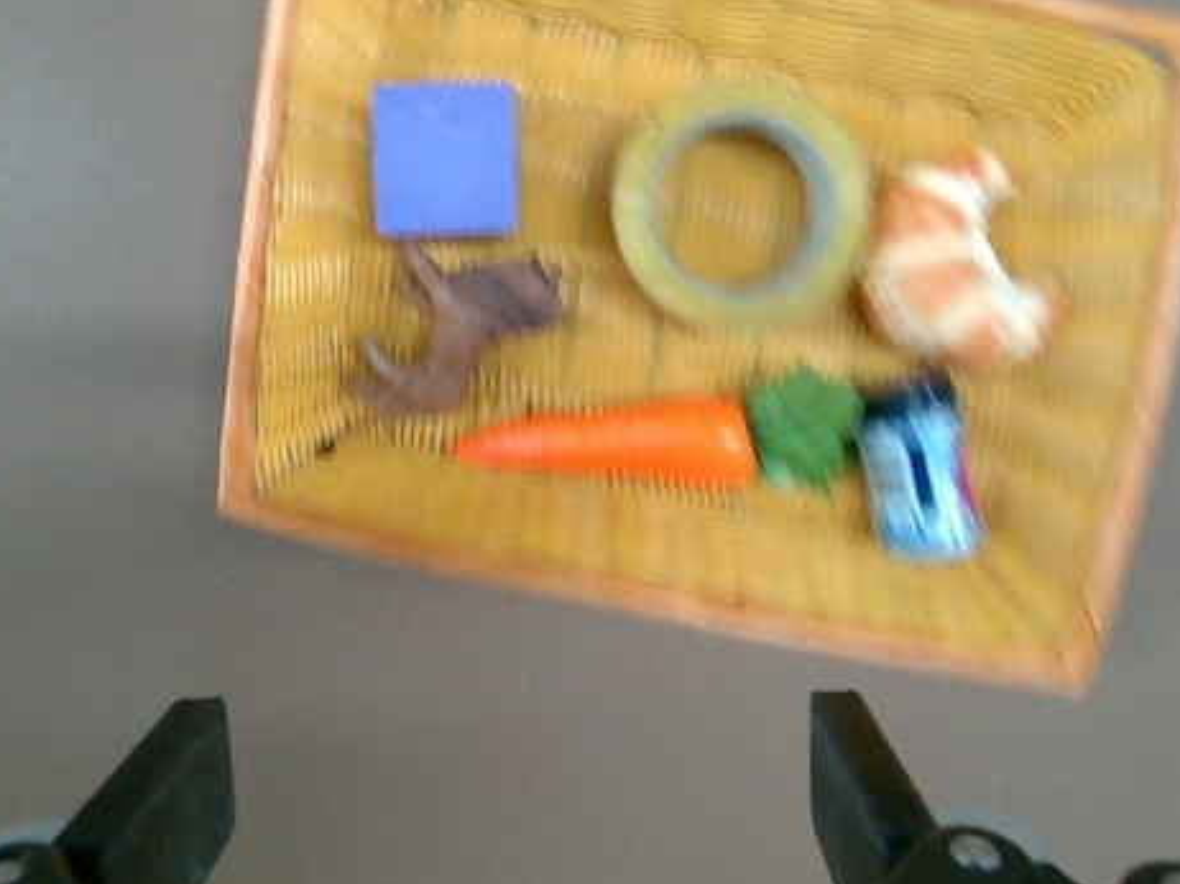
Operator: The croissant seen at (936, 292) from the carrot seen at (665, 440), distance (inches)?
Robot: About 5.4 inches
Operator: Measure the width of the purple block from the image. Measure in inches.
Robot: About 2.4 inches
